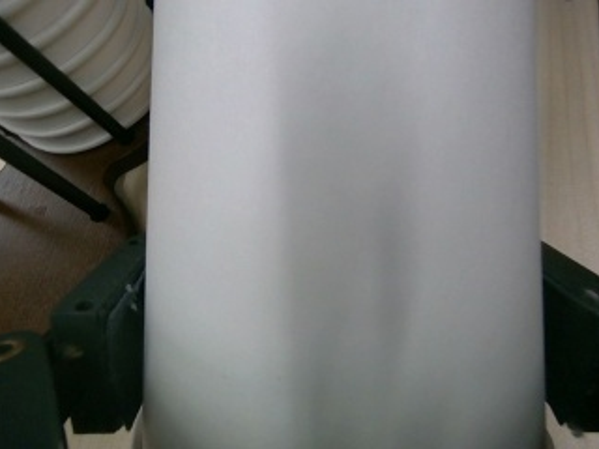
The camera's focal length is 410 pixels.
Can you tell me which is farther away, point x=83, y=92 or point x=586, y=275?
point x=83, y=92

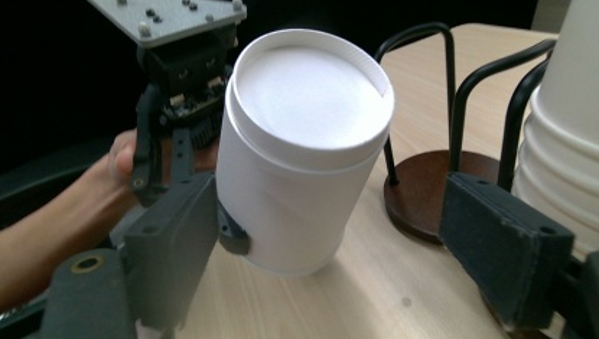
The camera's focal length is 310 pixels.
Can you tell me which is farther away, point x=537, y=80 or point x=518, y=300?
point x=537, y=80

